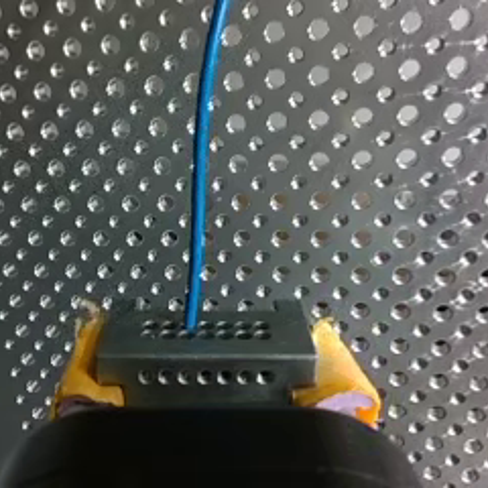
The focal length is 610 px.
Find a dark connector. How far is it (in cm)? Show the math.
Location: (208, 340)
Endpoints: (98, 353), (314, 353)
Span in pixels = 314 - 98 = 216 px
Actual span: about 4.4 cm
Depth = focal length * actual span / span in pixels = 610 * 4.4 / 216 = 12.4 cm
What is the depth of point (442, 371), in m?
0.33
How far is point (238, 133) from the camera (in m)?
0.30
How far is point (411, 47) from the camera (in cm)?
27.2
